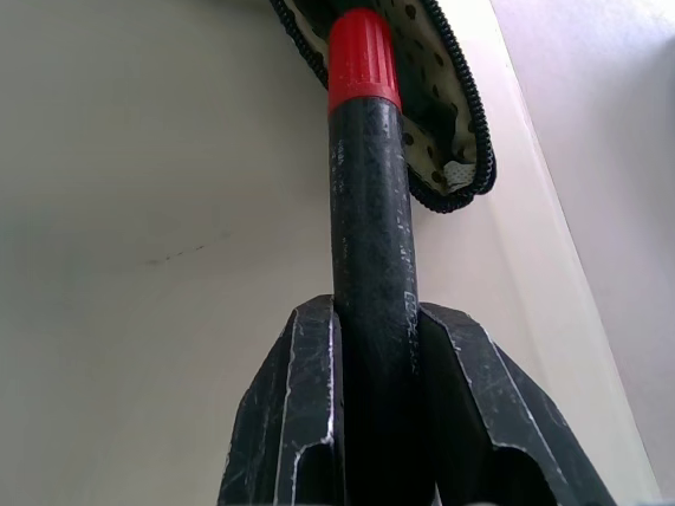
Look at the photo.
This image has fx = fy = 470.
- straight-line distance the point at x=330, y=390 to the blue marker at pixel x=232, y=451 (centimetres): not visible
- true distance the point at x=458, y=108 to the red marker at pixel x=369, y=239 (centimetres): 9.0
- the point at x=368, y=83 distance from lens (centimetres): 10.5
